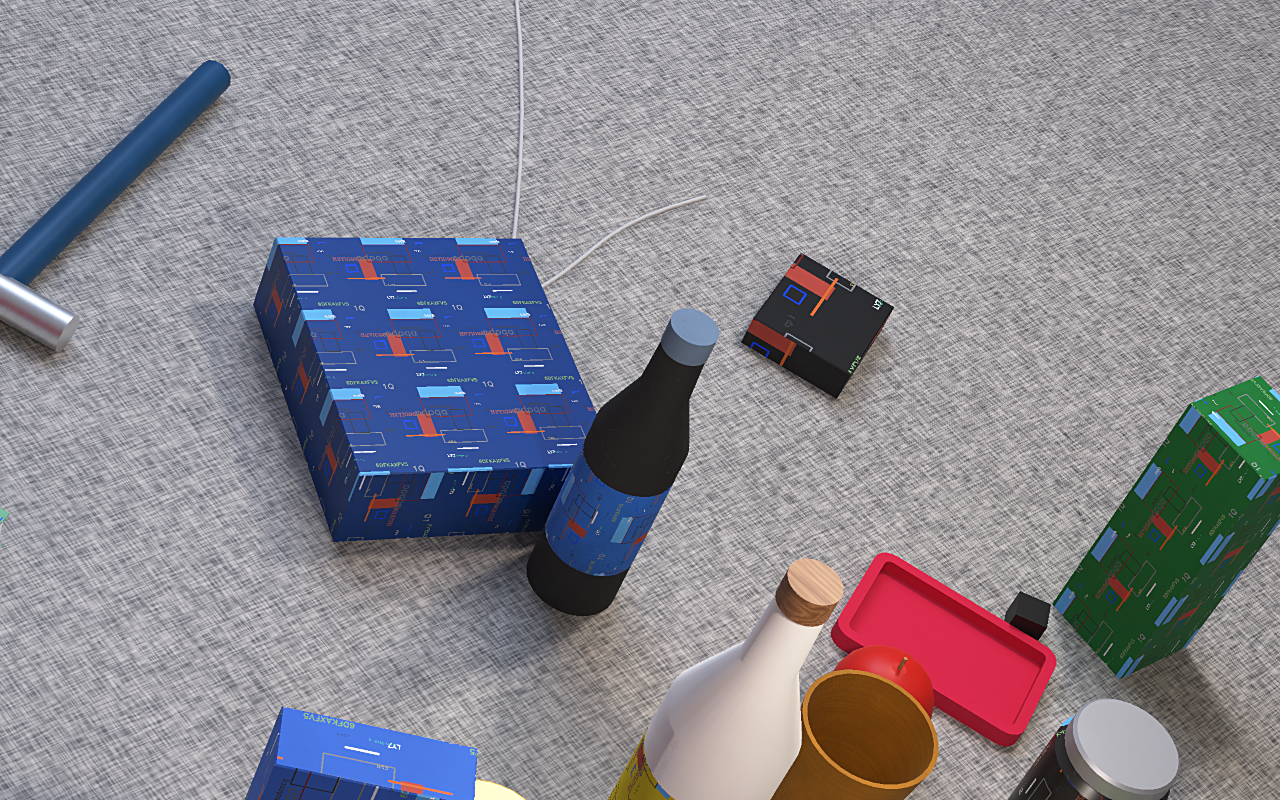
What's the distance to the spot at (999, 738) from the camera position?
(A) 1.7 m
(B) 2.7 m
A
Tell me if the spot at (404, 281) is beyond 4 m from the camera.
(A) No
(B) Yes
A
In this picture, how far from the camera is the spot at (813, 364)?
(A) 0.9 m
(B) 1.9 m
(C) 3.9 m
(D) 8.1 m
B
What's the camera's distance to the tray at (950, 647)?
(A) 1.8 m
(B) 0.8 m
(C) 3.8 m
A
From the camera, how far is the box at (817, 325)?
(A) 0.4 m
(B) 1.9 m
(C) 1.1 m
(D) 0.7 m
B
